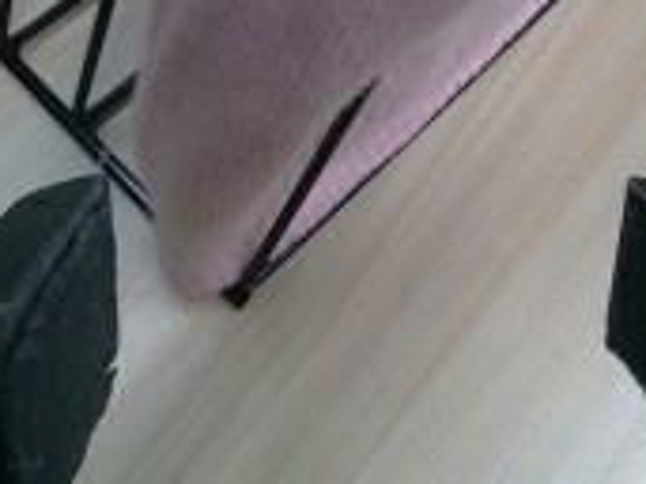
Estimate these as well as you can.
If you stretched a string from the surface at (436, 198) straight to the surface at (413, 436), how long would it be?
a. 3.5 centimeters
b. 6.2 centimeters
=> b
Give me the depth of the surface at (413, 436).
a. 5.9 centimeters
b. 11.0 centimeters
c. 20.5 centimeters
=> c
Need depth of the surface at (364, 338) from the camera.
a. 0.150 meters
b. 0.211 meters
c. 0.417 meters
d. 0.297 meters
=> b
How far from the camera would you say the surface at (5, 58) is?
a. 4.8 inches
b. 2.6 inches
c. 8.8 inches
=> c
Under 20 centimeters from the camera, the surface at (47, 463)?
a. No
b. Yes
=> b
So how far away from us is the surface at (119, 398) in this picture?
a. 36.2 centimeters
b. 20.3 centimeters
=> b
